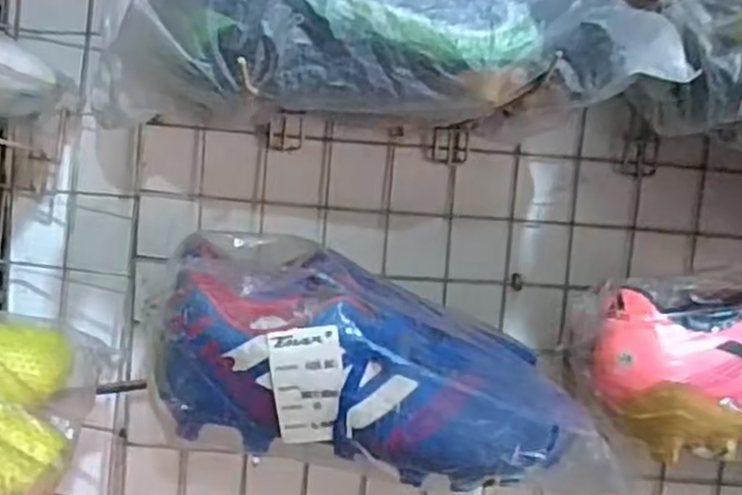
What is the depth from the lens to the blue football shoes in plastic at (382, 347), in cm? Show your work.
Edge pixels: (148, 346), (604, 435)
True size across the line of sight ~ 29.3 cm
Size in pixels = sqrt((604 - 148)**2 + (435 - 346)**2) = 465 px
Focal length ~ 760 px
Depth = focal length * true size / size in pixels = 760 * 29.3 / 465 = 47.9 cm
